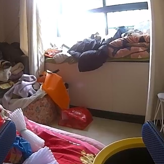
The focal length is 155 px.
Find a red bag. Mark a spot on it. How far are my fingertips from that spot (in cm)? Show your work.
Where the fingertips would meet: at (80, 121), depth ≈ 12.9 cm
Red bag: at (76, 116), depth ≈ 160.5 cm
Forward = object depth − fingertip depth = 160.5 − 12.9 = 147.6 cm
Right of the fingertips ≈ -3.3 cm
Down from the fingertips ≈ 36.2 cm
Distance = √(forward² + right² + down²) = √(147.6² + (-3.3)² + 36.2²) = 152.0 cm
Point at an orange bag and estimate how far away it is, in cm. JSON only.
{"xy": [55, 90], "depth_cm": 168.0}
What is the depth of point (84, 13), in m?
2.443
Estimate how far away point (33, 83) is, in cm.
172.2
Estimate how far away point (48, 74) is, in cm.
169.3
